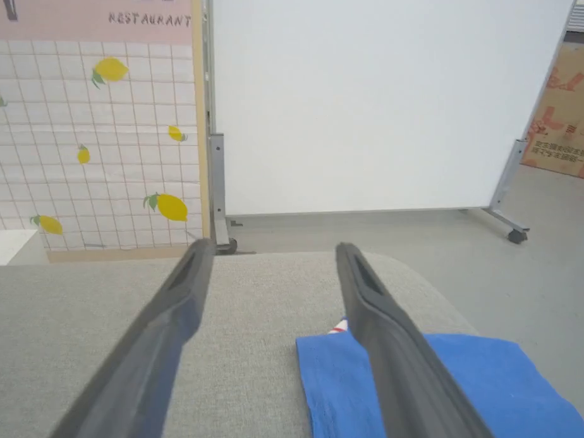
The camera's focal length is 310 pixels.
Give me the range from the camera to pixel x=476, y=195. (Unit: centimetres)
120.3 cm
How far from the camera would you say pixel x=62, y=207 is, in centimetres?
71.8 cm
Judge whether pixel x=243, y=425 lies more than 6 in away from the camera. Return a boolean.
true
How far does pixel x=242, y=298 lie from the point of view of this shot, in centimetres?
34.4 cm
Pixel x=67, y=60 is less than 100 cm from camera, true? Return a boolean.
true
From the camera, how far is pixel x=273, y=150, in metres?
0.950 m
